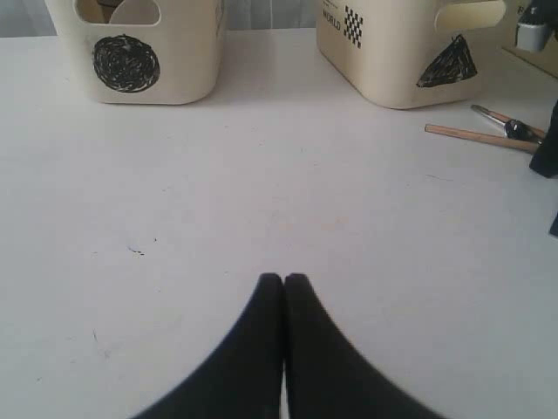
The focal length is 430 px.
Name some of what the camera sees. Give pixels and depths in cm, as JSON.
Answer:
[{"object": "triangle sticker", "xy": [447, 62], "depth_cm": 45.0}, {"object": "circle bin", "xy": [175, 51], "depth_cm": 43.6}]

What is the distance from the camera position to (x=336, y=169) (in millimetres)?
396

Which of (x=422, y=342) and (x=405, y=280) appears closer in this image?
(x=422, y=342)

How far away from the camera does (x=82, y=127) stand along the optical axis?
447 mm

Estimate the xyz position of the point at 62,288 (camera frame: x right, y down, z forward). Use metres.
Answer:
(-0.139, 0.063, 0.280)

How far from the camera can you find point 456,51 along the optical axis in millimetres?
444

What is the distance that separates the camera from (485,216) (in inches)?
13.71

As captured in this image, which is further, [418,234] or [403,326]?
[418,234]

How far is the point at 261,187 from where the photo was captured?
1.225 feet

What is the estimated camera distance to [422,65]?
446 millimetres

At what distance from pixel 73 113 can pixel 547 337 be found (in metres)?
0.470

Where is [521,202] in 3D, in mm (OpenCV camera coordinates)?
(205, 11, 364)

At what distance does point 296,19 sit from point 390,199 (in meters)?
0.481

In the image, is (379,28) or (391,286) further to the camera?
(379,28)

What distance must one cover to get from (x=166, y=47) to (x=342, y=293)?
30.0 centimetres

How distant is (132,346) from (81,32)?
1.030 feet

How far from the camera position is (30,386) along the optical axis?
0.227 m

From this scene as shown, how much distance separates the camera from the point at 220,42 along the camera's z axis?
0.525 m
